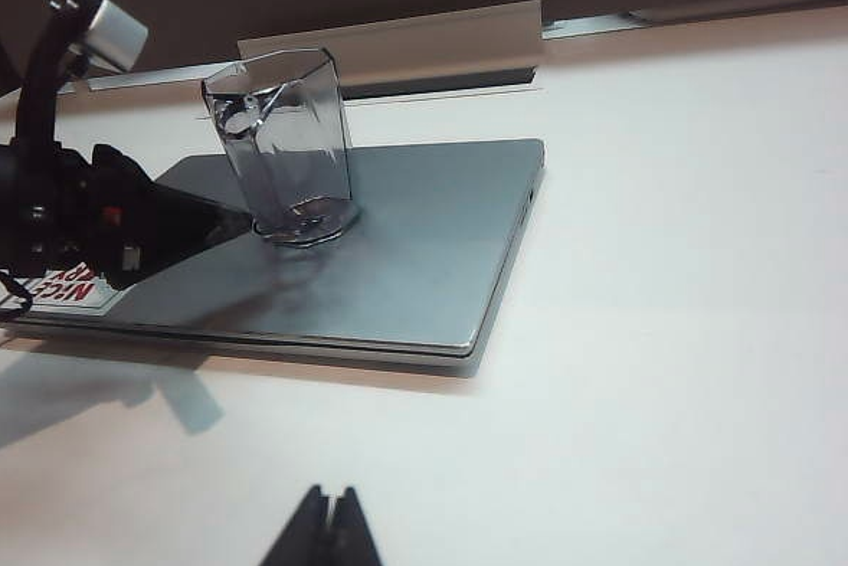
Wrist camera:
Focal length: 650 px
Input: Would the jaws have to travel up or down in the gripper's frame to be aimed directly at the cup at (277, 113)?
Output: Down.
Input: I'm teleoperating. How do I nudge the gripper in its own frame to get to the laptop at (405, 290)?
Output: Right 0.009 m, then down 0.116 m, then forward 0.228 m.
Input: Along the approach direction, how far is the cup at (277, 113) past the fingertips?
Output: 0.276 m.
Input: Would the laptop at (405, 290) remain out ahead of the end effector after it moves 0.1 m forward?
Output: Yes.
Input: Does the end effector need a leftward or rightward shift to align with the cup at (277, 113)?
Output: Left.
